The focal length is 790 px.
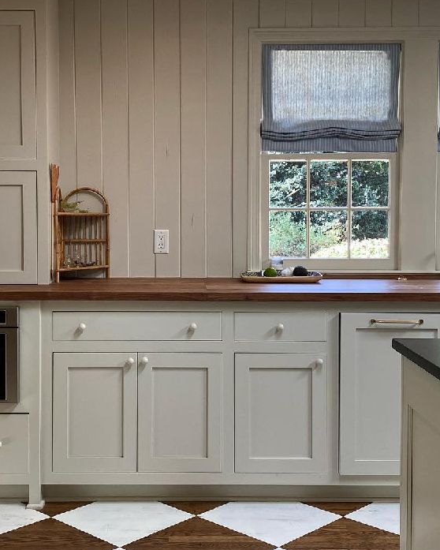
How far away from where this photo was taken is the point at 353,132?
4.06 meters

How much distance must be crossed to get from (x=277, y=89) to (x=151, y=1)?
78cm

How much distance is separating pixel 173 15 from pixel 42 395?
6.54ft

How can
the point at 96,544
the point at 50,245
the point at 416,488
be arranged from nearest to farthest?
the point at 416,488 < the point at 96,544 < the point at 50,245

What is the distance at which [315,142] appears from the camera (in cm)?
407

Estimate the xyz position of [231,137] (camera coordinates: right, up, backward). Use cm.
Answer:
(6, 71, -403)

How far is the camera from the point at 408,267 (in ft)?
13.6

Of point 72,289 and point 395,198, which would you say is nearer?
point 72,289

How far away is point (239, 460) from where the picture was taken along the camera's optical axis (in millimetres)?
3503

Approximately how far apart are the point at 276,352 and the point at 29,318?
109 centimetres

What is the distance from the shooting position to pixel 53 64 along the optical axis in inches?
148

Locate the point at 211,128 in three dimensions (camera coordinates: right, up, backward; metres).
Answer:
(-0.04, 0.75, -4.02)

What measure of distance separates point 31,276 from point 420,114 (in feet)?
6.96

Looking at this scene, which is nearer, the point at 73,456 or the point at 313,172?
the point at 73,456

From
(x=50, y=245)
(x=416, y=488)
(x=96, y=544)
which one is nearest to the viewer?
(x=416, y=488)

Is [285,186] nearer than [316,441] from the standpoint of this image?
No

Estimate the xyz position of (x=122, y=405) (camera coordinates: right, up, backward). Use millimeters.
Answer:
(-430, -575, -3477)

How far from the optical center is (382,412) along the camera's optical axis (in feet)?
11.5

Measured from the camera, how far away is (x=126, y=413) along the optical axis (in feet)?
11.4

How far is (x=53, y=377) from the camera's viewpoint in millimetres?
3451

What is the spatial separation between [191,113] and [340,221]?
962 mm

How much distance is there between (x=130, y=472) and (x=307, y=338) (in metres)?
0.98

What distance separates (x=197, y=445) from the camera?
3.50 metres
